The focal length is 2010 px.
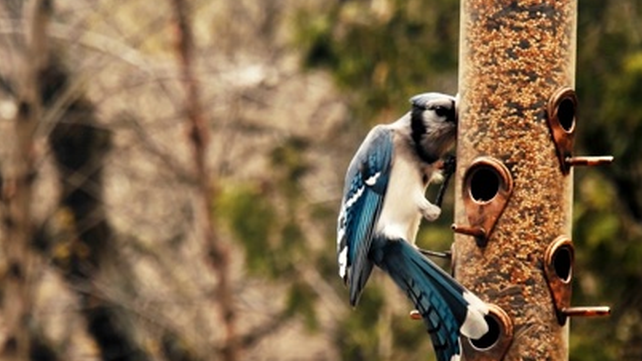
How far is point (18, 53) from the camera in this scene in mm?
13612

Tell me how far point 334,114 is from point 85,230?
322cm

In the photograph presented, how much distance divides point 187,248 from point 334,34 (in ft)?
15.8

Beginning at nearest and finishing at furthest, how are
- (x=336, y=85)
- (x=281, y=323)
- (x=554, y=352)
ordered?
(x=554, y=352) → (x=336, y=85) → (x=281, y=323)

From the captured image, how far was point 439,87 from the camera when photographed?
584 inches

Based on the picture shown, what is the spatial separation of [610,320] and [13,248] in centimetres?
428

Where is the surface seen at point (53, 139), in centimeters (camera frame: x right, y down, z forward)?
(-207, -31, 1548)

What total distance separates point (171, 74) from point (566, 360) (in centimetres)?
551

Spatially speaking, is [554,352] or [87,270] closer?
[554,352]

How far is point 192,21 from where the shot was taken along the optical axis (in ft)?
59.4

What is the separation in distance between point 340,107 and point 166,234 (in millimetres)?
1889

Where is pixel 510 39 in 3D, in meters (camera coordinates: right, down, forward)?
(0.67, -0.50, 7.15)

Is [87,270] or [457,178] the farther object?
[87,270]

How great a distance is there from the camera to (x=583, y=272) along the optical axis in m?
13.0

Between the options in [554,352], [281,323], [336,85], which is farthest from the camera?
[281,323]

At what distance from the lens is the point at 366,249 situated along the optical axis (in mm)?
7118

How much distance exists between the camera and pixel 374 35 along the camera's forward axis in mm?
13817

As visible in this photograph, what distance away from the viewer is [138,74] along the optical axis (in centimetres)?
1412

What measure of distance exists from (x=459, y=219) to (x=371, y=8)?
7533mm

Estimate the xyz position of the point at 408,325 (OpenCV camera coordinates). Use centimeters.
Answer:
(64, 106, 1471)

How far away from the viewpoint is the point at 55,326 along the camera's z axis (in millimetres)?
19503

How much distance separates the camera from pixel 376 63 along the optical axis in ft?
45.4

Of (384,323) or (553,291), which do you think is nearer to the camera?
(553,291)
